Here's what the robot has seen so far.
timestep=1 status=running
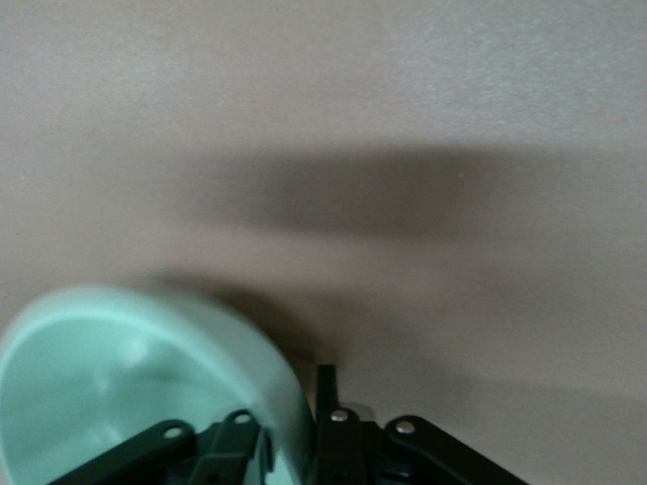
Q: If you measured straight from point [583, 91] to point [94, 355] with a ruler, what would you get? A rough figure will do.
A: 21 cm
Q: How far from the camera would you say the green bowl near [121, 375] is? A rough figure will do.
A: 18 cm
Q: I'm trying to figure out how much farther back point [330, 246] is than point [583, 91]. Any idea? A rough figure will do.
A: 4 cm
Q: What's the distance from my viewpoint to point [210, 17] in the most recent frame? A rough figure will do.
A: 14 cm
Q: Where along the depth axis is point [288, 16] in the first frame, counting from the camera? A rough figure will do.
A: 13 cm
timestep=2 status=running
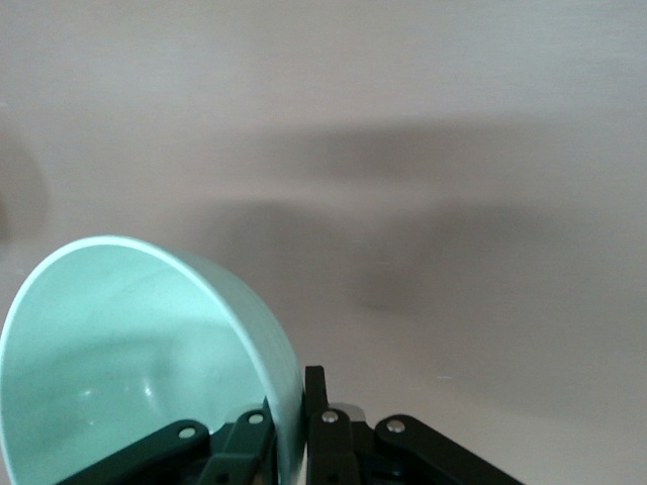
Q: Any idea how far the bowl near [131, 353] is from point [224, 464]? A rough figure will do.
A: 12 cm
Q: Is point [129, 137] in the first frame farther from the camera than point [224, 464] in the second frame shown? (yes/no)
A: yes
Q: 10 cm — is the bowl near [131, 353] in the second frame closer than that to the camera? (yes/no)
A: no
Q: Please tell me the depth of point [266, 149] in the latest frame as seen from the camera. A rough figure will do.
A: 26 cm
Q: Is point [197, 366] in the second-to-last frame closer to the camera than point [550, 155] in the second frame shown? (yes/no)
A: yes
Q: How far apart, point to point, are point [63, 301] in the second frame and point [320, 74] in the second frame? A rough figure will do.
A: 18 cm
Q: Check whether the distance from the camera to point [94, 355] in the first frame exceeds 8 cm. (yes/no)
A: yes
